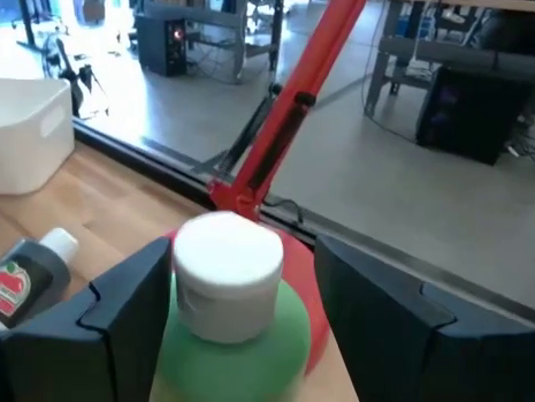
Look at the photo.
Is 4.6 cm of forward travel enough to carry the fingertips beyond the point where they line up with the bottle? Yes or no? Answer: no
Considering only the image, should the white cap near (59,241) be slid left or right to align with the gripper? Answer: right
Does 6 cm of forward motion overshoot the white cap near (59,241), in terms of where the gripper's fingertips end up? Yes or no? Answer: no
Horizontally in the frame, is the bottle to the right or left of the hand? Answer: left
